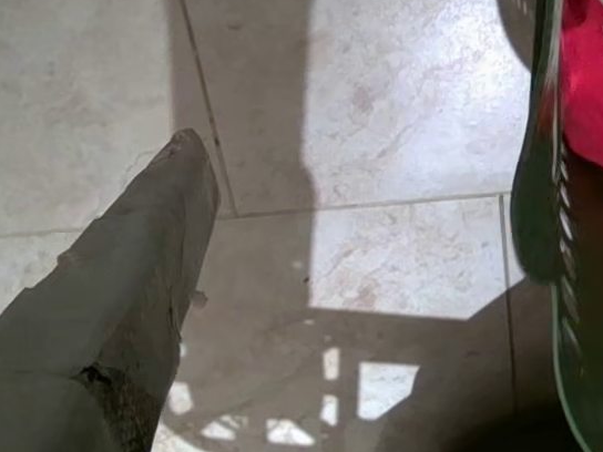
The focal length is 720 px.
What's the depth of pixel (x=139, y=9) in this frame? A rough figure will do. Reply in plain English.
543 mm from the camera.
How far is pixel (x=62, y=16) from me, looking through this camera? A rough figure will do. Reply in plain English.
Its depth is about 556 mm.
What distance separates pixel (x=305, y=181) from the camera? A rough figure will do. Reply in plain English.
Maybe 585 mm.
